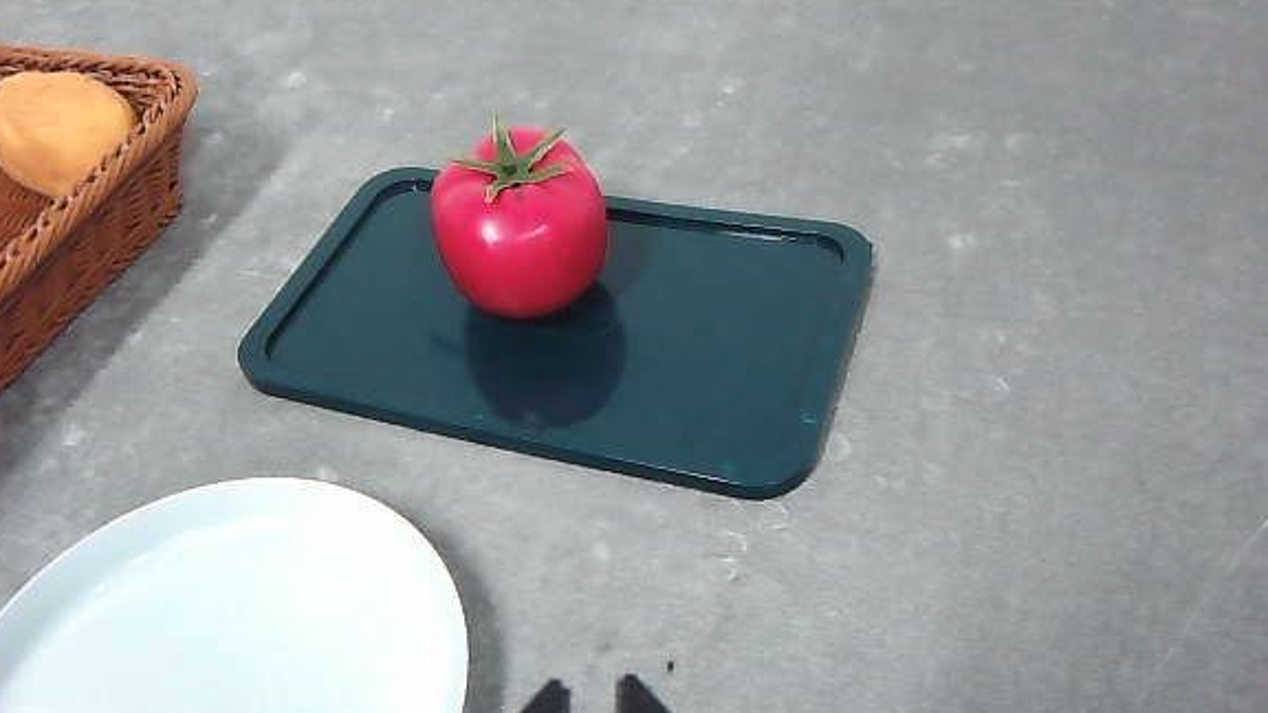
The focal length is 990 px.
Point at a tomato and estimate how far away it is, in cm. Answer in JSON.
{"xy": [518, 207], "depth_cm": 41.2}
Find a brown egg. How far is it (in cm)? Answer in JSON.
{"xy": [49, 124], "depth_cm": 48.6}
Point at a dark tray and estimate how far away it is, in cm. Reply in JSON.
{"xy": [694, 368], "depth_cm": 42.5}
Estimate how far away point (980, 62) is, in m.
0.55
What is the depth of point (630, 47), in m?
0.60
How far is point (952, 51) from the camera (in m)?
0.56
